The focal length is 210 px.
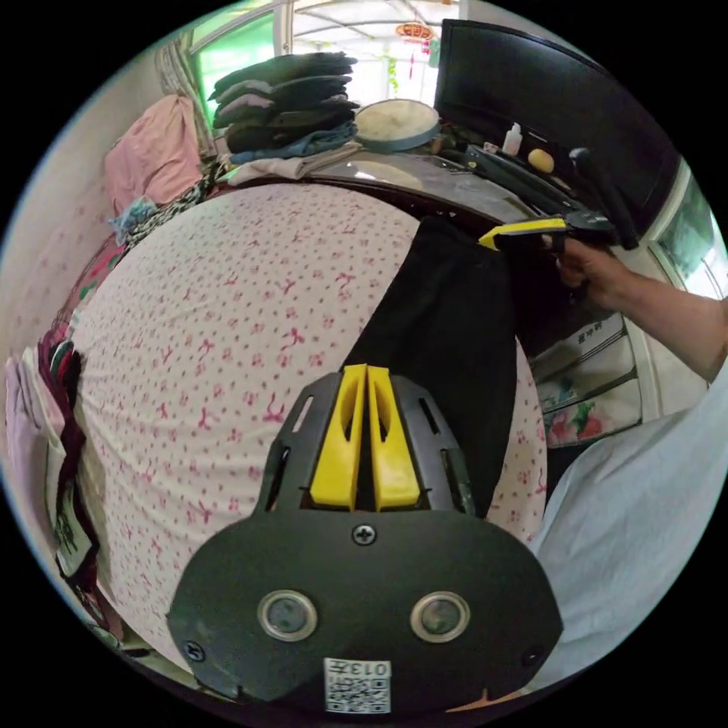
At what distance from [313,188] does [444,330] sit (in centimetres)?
51.1

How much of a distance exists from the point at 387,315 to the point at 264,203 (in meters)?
0.471

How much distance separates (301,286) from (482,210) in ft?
1.474

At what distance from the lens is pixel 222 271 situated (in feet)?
0.996

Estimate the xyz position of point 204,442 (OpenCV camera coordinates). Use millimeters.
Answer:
(-190, 84, 198)

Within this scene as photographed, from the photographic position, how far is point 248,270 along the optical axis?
11.85 inches

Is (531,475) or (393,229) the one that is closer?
(531,475)

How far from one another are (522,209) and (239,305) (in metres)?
0.743

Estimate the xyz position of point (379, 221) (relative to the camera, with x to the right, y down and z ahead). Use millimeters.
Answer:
(23, -287, 355)

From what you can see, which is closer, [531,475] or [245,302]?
[531,475]

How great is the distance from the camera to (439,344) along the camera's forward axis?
240 mm

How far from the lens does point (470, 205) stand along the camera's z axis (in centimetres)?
37.5

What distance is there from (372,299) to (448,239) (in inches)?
7.24

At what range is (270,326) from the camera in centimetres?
25.8

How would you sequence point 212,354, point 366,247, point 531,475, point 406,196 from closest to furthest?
1. point 531,475
2. point 212,354
3. point 366,247
4. point 406,196

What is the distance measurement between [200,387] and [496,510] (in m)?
0.378

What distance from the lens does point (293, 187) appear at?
43.4cm

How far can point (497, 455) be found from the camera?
19.4cm

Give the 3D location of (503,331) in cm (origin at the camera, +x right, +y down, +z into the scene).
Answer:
(17.9, -5.0, 24.6)

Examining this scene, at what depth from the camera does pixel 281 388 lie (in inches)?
8.90

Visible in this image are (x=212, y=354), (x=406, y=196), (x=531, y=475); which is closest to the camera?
(x=531, y=475)

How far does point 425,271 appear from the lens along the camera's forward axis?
28.5cm

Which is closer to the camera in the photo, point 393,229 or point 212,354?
point 212,354
